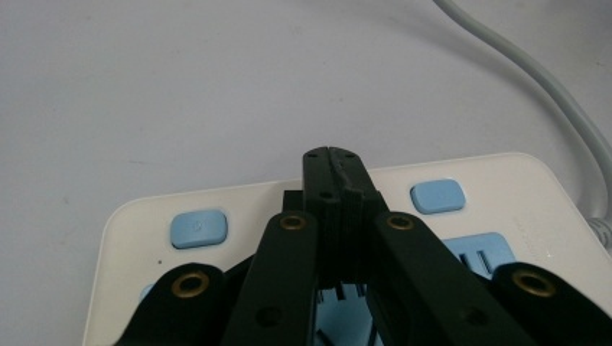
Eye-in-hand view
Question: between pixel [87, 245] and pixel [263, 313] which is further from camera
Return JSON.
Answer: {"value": "pixel [87, 245]"}

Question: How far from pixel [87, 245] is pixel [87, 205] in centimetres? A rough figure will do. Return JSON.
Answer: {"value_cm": 2}

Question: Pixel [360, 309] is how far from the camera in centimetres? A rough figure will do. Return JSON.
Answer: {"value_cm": 9}

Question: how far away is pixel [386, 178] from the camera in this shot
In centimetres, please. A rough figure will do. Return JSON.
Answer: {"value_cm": 12}

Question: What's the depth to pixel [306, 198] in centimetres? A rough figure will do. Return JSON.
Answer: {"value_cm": 8}

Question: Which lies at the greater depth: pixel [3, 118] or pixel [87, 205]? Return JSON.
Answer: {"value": "pixel [3, 118]"}

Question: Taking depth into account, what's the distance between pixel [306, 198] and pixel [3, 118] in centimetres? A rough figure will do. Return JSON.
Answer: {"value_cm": 18}

